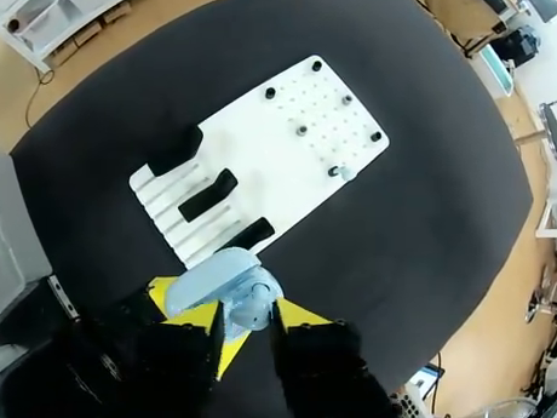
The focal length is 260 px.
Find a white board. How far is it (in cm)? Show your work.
Position in the image: (280, 165)
Endpoints: (222, 109), (298, 220)
Apparent size = √((298 − 222)² + (220 − 109)²) = 135 px
Physical size ≈ 15.8 cm
Depth = focal length × physical size / apparent size = 260 × 15.8 / 135 = 30.4 cm
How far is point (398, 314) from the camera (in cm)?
29.2
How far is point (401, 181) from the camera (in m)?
0.302
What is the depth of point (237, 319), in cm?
10.2
